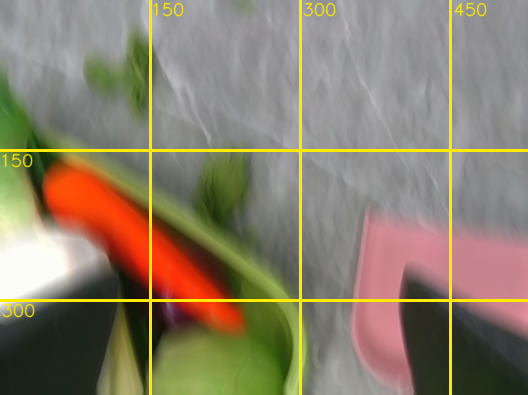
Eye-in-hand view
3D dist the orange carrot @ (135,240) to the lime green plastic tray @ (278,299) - 10.1 centimetres
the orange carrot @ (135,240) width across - 3.3 centimetres
